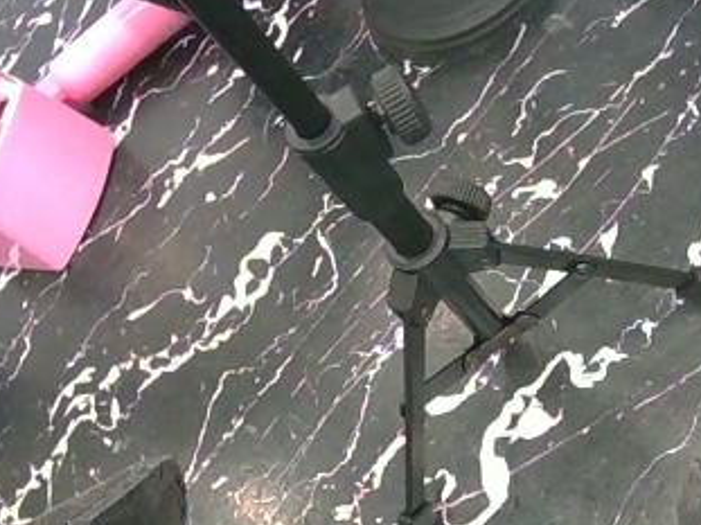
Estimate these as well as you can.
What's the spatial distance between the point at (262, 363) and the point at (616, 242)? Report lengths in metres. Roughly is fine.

The direct distance between the point at (262, 363) and the point at (616, 242) works out to 0.18m.

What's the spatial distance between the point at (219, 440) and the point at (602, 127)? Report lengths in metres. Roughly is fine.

The direct distance between the point at (219, 440) and the point at (602, 127) works out to 0.23m.

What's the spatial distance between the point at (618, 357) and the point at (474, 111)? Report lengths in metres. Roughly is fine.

The direct distance between the point at (618, 357) and the point at (474, 111) works out to 0.15m.

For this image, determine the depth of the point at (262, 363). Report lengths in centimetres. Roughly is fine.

The point at (262, 363) sits 43cm from the camera.

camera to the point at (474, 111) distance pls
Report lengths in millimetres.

The depth of the point at (474, 111) is 440mm.

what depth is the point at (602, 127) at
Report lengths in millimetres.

The point at (602, 127) has a depth from the camera of 401mm.

